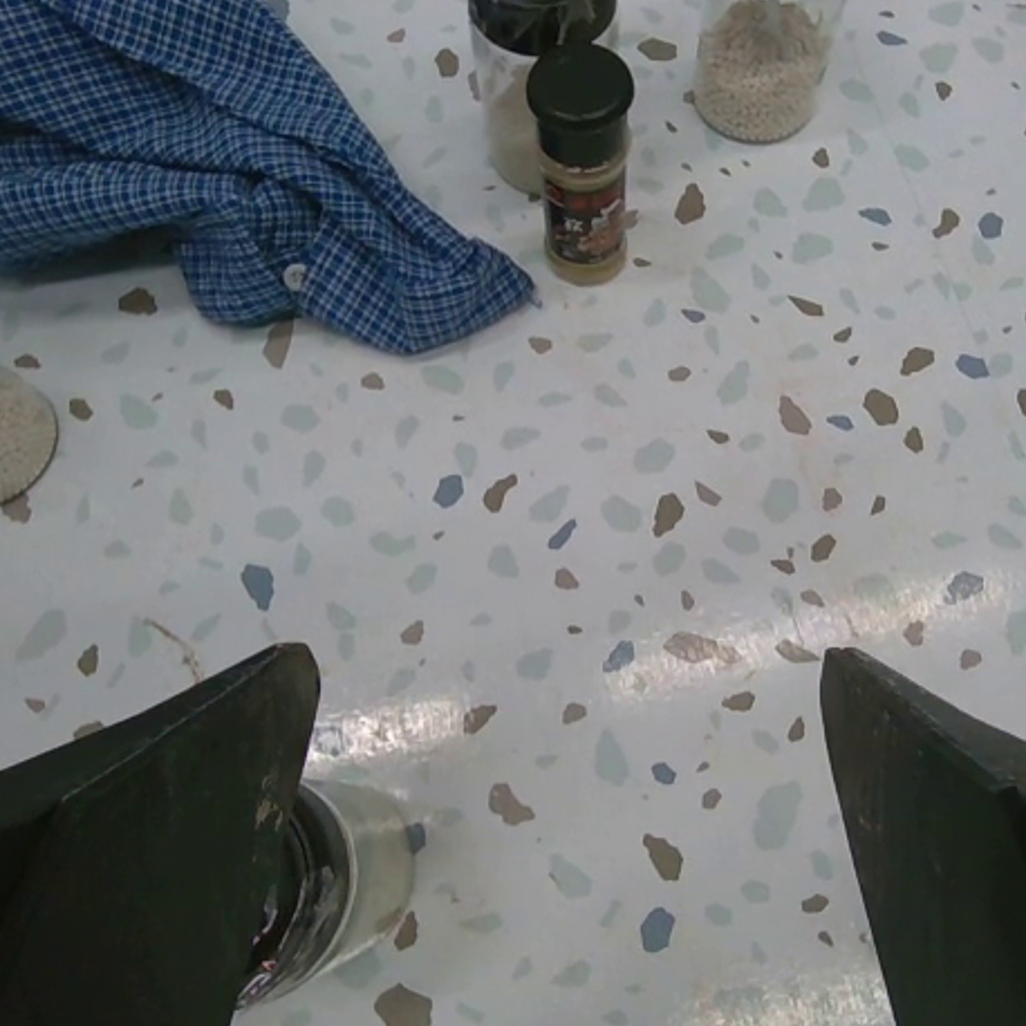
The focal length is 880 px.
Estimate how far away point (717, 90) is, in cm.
42.5
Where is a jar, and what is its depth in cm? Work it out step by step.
Pixel: (767, 34)
Edges: (700, 47), (825, 63)
Span in pixels = √((825 − 700)² + (63 − 47)²) = 126 px
Physical span ≈ 6.0 cm
Distance from the camera = focal length × physical span / span in pixels = 880 × 6.0 / 126 = 41.9 cm
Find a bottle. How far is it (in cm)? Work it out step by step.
Pixel: (583, 88)
Edges: (541, 164), (623, 164)
Span in pixels = 623 − 541 = 82 px
Physical span ≈ 3.3 cm
Distance from the camera = focal length × physical span / span in pixels = 880 × 3.3 / 82 = 35.4 cm
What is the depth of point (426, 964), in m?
0.321
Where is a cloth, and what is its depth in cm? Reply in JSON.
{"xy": [70, 113], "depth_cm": 37.9}
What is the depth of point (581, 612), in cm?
36.4
